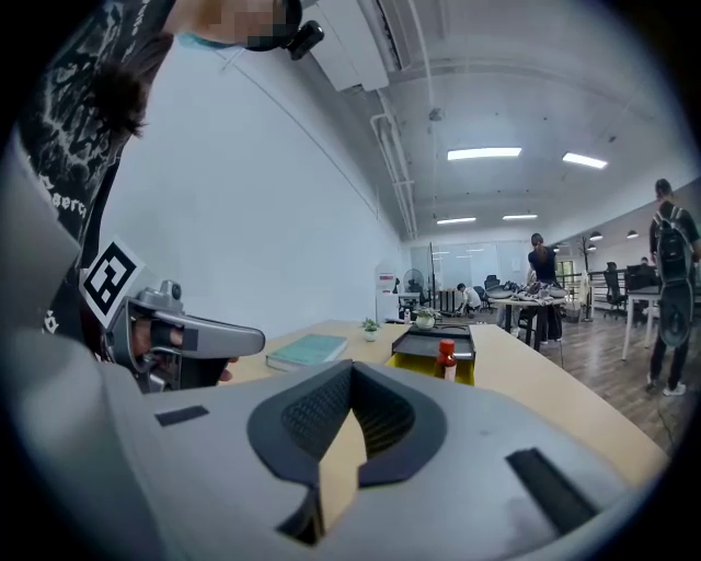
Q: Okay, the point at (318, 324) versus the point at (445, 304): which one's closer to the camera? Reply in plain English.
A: Of the point at (445, 304) and the point at (318, 324), the one nearer the lens is the point at (318, 324).
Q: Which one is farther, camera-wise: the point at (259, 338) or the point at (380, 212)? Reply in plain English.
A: From the camera's viewpoint, the farther of the point at (259, 338) and the point at (380, 212) is the point at (380, 212).
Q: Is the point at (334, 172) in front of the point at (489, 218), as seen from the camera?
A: yes
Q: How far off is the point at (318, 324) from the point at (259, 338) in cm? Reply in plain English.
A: A straight line from the point at (259, 338) to the point at (318, 324) would be 89cm long.
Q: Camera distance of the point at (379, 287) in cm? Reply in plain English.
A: The camera sees the point at (379, 287) at a depth of 245cm.
